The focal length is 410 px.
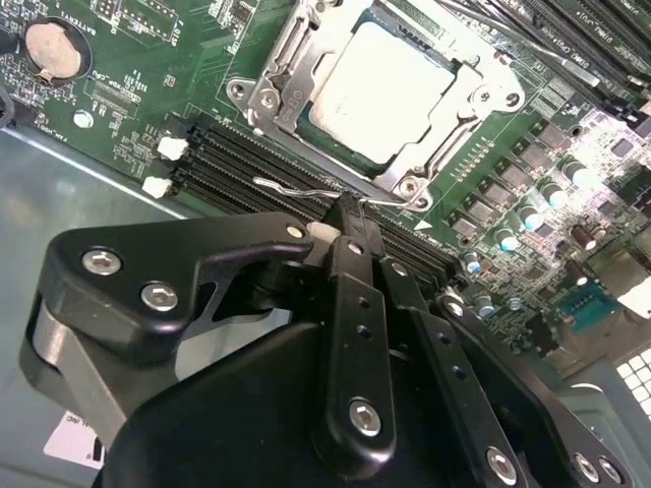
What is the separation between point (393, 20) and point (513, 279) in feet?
0.459

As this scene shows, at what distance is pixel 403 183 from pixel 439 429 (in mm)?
118

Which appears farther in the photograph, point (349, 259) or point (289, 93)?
point (289, 93)

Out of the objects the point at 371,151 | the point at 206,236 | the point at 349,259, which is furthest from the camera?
the point at 371,151

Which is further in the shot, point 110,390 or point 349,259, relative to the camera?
point 349,259

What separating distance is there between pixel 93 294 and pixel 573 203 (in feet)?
0.636

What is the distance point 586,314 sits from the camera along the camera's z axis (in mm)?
207

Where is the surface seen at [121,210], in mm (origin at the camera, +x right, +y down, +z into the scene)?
(-88, -14, 175)

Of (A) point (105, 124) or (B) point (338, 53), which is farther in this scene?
(A) point (105, 124)

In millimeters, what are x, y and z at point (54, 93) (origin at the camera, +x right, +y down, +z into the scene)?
(-112, -62, 166)

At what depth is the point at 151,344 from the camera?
0.066m

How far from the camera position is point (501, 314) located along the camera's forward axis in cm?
22.4

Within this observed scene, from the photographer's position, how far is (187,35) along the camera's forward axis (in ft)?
0.496

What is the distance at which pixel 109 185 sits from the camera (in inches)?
7.04

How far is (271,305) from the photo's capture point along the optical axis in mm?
109

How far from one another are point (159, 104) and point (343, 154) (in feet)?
0.261

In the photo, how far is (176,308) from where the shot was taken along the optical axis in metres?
0.069

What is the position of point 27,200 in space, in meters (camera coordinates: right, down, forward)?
(-0.123, -0.017, 0.166)

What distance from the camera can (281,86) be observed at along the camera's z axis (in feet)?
0.515

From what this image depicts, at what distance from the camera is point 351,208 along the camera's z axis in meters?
0.149

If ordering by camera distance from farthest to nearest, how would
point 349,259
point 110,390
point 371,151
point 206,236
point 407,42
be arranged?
point 371,151 → point 407,42 → point 349,259 → point 206,236 → point 110,390

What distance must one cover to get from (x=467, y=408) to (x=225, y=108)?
0.469ft

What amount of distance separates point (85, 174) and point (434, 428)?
174mm
